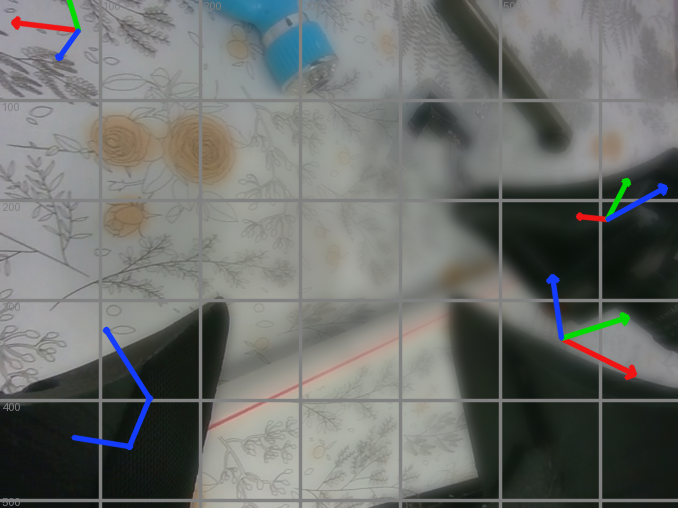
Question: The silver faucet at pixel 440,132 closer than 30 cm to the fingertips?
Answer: yes

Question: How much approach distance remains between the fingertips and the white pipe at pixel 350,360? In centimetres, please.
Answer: roughly 3.7 cm

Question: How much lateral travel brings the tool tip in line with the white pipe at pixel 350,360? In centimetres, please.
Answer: right by 0.5 cm

